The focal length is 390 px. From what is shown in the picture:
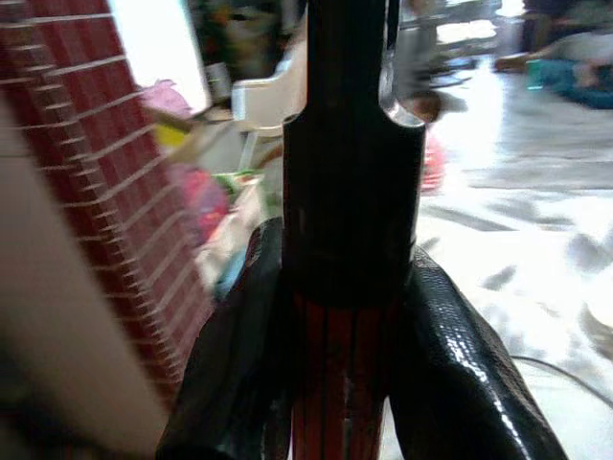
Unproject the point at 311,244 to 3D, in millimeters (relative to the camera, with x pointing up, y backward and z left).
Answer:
(-3, -61, 0)

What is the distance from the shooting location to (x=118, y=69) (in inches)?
20.85

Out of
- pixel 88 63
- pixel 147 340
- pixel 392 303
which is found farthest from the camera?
pixel 147 340

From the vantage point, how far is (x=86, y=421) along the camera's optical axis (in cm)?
86.2

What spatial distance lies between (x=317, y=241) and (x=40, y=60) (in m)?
0.488

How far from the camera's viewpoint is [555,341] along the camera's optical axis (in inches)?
39.88

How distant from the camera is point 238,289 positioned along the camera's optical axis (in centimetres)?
6.7

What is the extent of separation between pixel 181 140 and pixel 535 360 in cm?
109.5

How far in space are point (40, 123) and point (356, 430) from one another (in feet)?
1.626

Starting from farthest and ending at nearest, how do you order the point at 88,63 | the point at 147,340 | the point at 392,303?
the point at 147,340, the point at 88,63, the point at 392,303

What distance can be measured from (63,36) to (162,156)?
21.8 cm

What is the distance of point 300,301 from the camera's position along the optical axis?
67mm

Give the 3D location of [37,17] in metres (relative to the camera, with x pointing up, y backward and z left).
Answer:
(0.221, -0.409, 0.285)

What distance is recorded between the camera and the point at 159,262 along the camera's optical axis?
2.025ft

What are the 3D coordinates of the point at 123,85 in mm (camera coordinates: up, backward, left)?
(198, -538, 259)

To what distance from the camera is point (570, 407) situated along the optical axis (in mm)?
869

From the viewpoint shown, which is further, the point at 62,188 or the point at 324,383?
the point at 62,188

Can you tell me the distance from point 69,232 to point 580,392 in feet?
3.575

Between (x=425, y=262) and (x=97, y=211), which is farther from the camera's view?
(x=97, y=211)

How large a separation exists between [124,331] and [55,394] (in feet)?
1.235

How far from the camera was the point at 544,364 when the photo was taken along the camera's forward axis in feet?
3.159

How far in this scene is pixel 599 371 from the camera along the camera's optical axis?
3.048 ft
